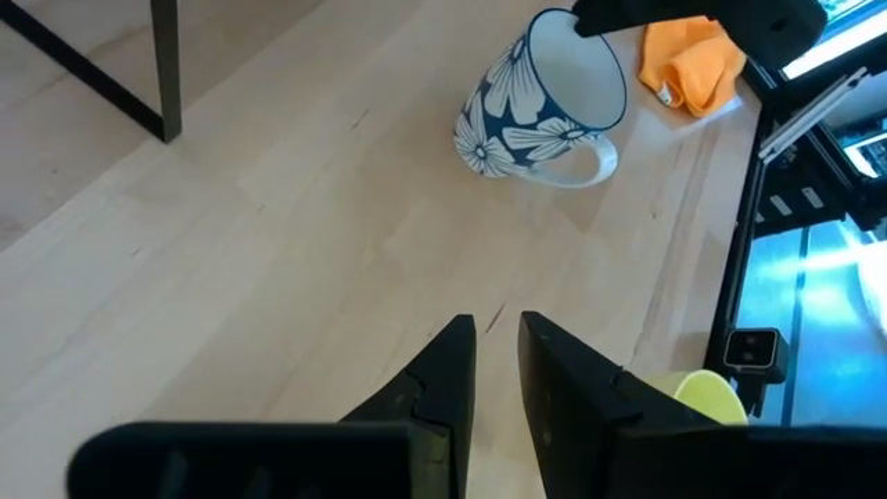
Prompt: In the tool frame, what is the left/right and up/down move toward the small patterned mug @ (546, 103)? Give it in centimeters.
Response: Right by 4.7 centimeters, up by 4.9 centimeters

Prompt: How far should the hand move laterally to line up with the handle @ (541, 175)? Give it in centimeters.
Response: Right by 5.9 centimeters

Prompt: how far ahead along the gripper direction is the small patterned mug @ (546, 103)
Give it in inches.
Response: 7.0 inches

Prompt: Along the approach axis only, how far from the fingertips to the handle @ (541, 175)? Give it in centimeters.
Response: 23.9 centimeters

